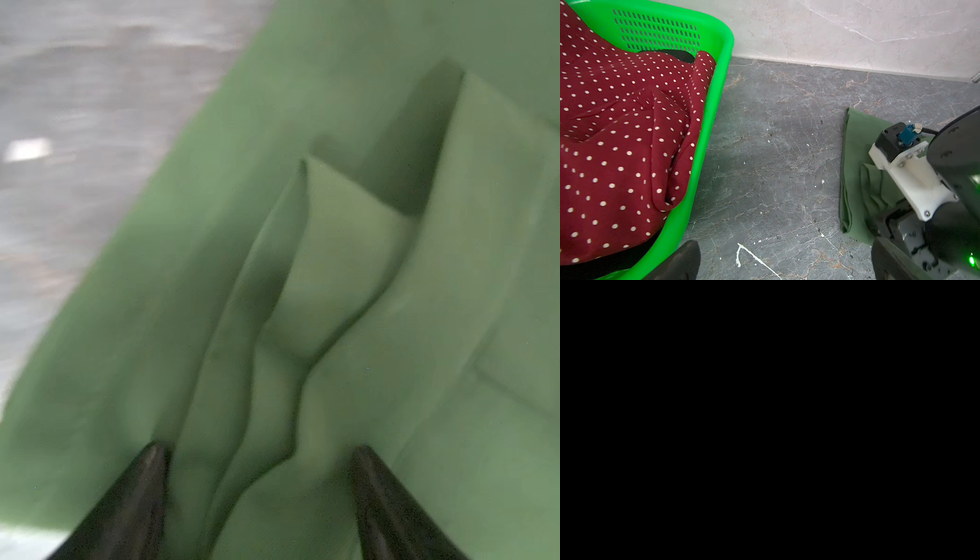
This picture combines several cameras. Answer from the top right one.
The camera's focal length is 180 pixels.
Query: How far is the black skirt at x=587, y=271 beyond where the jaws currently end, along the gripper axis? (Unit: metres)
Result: 0.030 metres ahead.
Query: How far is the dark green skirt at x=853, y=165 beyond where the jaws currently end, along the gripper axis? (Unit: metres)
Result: 0.214 metres ahead.
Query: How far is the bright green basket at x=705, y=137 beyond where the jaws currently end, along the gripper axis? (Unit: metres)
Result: 0.110 metres ahead.
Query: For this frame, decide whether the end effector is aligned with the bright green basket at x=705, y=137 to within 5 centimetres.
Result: No
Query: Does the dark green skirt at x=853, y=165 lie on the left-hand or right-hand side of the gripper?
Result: I'd say right.
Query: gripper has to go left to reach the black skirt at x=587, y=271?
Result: Yes
